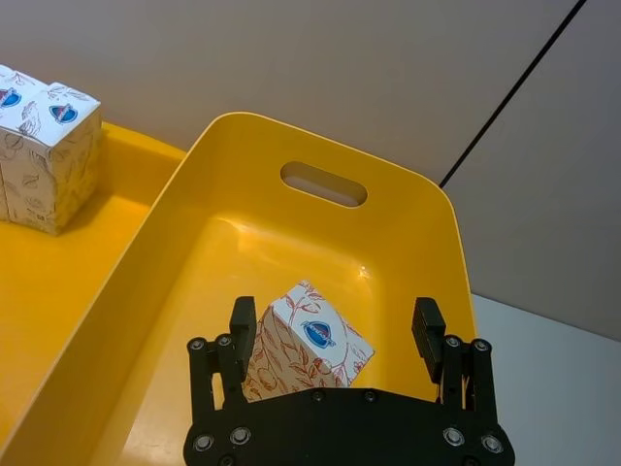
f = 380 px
[request] In this image, which is closer: pixel (387, 386) or the carton @ (306, 342)?
[reply] the carton @ (306, 342)
[request] What's the z-distance of pixel (16, 267) from the camera?
[reply] 283 millimetres
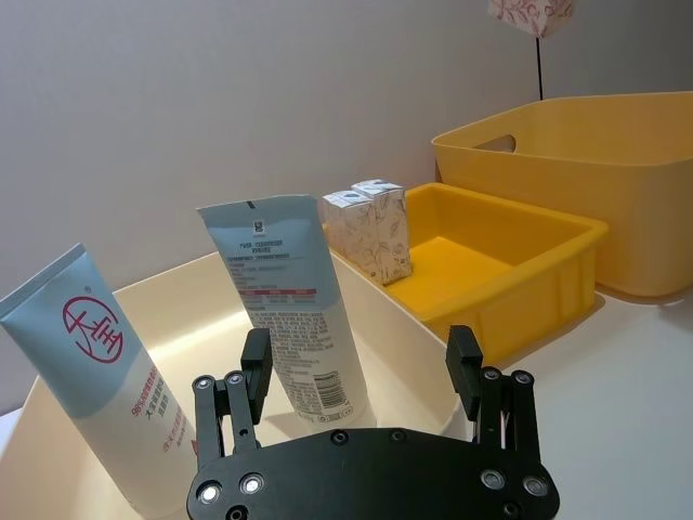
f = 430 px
[request] In this image, which is closer: pixel (31, 196) or the tubes @ (287, 303)?
[reply] the tubes @ (287, 303)
[request] What's the z-distance of pixel (325, 304) from the camera?
[reply] 231 millimetres
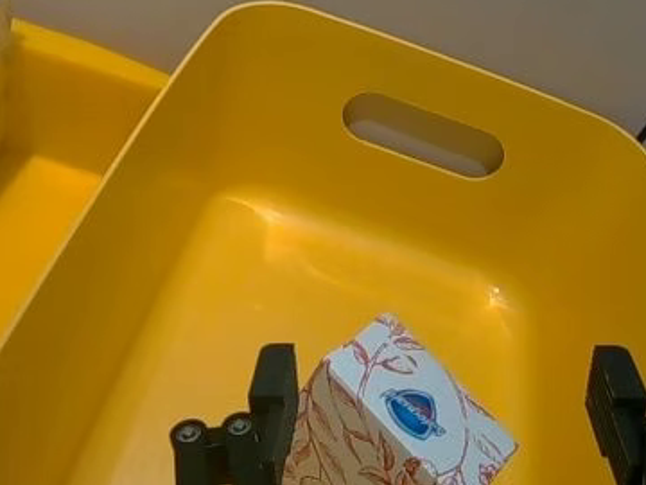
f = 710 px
[request] In this image, which is closer: the loose carton @ (390, 433) or the deep yellow bin @ (578, 225)?
[reply] the loose carton
[request] What's the z-distance of pixel (196, 457) from the camera?
[reply] 144 millimetres
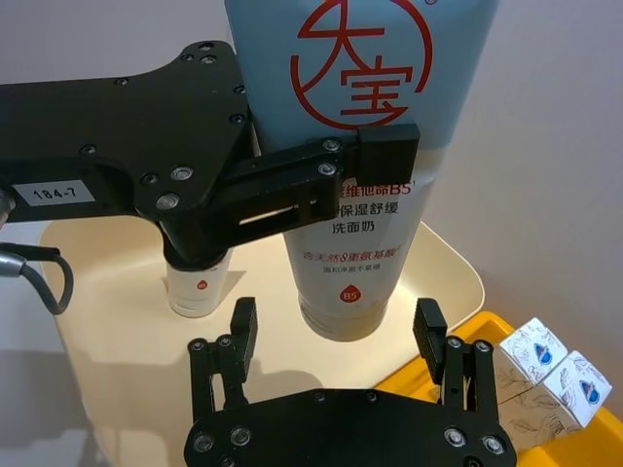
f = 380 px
[request] In this image, which is closer: the tall light-blue squeeze tube @ (360, 117) or pixel (155, 303)?
[reply] the tall light-blue squeeze tube @ (360, 117)
[request] What's the z-distance of pixel (511, 214) from the camera?
[reply] 348 millimetres
